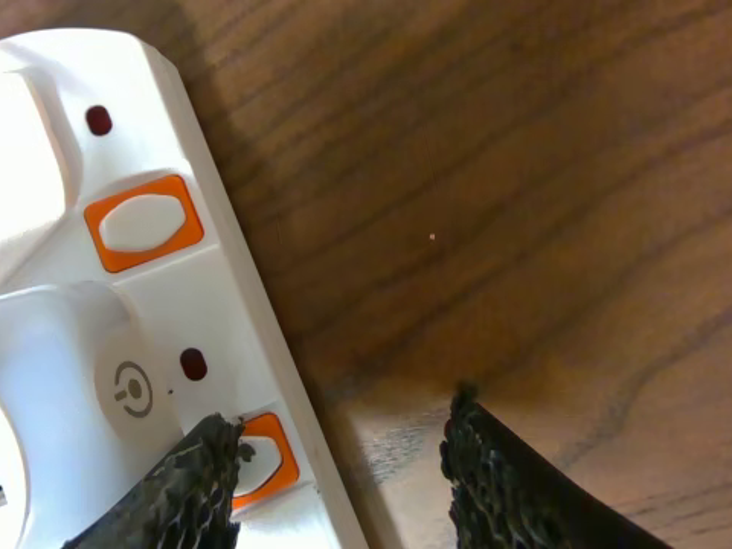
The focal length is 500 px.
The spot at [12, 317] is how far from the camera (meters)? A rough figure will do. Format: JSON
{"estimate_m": 0.07}

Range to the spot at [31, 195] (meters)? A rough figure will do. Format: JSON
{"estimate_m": 0.10}

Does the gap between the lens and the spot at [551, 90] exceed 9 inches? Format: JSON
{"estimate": false}

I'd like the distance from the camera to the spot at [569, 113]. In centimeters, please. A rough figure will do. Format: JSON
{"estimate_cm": 11}

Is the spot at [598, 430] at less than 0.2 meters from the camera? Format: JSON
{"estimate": true}

